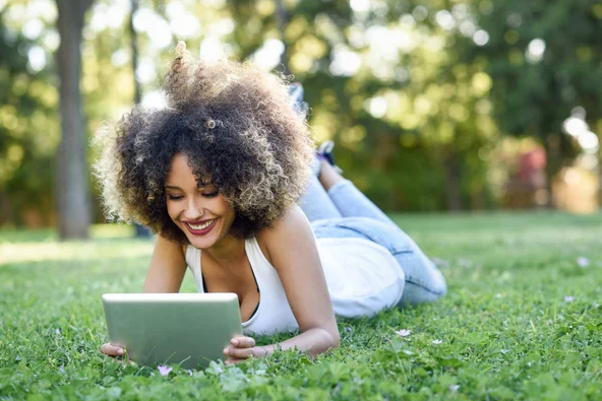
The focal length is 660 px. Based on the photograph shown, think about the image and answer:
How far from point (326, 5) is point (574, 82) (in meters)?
8.98

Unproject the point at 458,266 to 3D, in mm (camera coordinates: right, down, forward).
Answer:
(1508, 635, 6318)

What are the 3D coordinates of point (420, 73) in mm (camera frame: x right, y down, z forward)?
(5053, -5376, 27840)

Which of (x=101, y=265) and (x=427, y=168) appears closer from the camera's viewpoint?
(x=101, y=265)

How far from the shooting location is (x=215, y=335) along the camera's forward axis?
2.56 metres

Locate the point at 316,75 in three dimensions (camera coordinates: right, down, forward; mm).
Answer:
(591, -4691, 24690)

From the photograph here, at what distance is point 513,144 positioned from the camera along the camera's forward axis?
103 feet

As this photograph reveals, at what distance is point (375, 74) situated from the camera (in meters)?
27.3

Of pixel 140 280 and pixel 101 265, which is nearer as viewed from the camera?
pixel 140 280

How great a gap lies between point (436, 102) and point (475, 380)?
26695mm

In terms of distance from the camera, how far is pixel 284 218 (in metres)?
2.94

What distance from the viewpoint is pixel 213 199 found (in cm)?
282

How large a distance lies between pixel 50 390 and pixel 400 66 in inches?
1038

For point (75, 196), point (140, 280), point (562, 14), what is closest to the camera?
point (140, 280)

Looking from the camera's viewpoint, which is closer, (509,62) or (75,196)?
(75,196)

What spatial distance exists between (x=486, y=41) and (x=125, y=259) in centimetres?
1847

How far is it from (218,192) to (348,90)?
22536 mm

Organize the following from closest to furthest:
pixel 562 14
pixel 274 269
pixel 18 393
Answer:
1. pixel 18 393
2. pixel 274 269
3. pixel 562 14

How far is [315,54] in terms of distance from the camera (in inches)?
1018

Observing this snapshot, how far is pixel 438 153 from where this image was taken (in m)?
31.1

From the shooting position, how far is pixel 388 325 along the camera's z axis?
11.5 feet

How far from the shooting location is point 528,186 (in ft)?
113

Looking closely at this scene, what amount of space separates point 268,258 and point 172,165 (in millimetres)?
641
